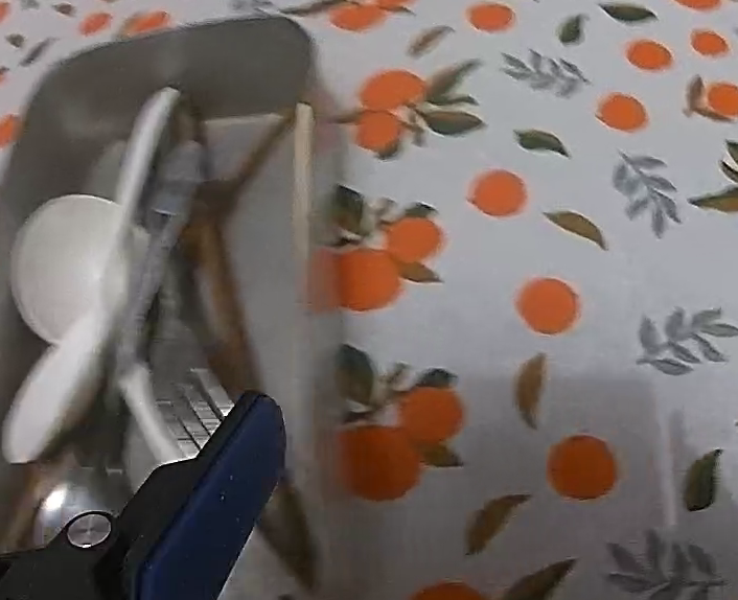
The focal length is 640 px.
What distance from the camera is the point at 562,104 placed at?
25.0 cm

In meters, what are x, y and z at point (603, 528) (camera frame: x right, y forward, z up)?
(0.068, 0.179, -0.072)

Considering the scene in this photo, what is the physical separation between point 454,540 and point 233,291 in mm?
114

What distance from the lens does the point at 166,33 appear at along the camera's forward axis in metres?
0.228

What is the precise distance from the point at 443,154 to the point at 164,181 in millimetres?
108

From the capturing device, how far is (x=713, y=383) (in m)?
0.191

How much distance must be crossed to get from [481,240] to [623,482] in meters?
0.098

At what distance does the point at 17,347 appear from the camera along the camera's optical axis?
0.210m

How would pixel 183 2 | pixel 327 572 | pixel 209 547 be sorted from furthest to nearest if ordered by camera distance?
1. pixel 183 2
2. pixel 327 572
3. pixel 209 547

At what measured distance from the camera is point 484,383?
20.6 cm

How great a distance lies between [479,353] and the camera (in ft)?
0.690

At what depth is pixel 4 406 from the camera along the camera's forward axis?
0.197 m

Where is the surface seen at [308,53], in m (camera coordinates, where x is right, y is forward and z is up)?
(-0.024, 0.218, 0.086)

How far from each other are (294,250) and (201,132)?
0.245 feet

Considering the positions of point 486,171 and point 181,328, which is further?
point 486,171

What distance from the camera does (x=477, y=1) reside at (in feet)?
0.935

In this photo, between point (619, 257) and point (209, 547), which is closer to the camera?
point (209, 547)

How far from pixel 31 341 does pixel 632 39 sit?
0.943 feet

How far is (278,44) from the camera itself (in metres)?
0.227

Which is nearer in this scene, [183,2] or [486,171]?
[486,171]

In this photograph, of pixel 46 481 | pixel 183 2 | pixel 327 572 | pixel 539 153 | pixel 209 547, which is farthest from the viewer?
pixel 183 2

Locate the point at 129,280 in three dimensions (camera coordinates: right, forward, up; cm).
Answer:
(-8.8, 22.2, 0.5)

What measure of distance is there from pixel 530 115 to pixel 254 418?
0.617 feet
